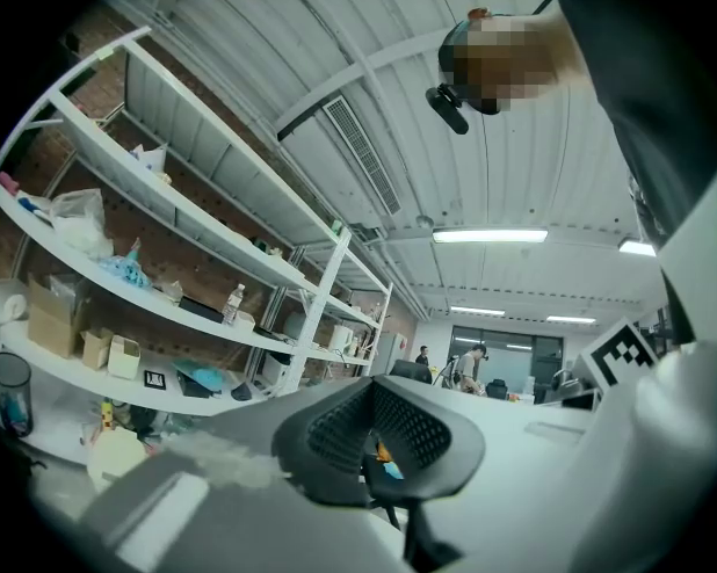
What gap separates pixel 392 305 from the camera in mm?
3543

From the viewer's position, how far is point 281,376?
1193 mm

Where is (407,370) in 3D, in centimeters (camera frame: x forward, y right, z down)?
(119.7, 36.3, 62.7)

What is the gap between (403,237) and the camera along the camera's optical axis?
2178 mm

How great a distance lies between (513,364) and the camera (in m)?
3.412

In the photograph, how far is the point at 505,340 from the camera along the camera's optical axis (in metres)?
3.771

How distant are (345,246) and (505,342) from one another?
16.618ft

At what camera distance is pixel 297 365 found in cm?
102.9

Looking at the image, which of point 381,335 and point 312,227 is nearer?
point 312,227

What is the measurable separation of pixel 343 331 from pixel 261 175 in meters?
1.327

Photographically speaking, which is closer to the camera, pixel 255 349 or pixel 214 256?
pixel 214 256

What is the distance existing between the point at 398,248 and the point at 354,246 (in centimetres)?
77.5

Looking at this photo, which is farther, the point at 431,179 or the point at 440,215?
the point at 440,215

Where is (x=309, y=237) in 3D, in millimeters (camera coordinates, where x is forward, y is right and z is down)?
(1365, -400, -399)

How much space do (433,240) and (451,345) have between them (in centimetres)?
368.4

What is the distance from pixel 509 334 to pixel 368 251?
460.0cm

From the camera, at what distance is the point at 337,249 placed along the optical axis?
1266 millimetres

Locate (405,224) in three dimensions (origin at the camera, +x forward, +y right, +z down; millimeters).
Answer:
(2203, 621, -828)

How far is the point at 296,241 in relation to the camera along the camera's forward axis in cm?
151.5

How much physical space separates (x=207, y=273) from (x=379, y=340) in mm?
2167

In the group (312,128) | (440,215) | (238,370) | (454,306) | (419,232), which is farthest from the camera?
(454,306)

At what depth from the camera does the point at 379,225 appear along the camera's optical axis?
1943 mm

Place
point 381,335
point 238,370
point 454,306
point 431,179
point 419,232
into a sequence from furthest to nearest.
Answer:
1. point 454,306
2. point 381,335
3. point 419,232
4. point 431,179
5. point 238,370
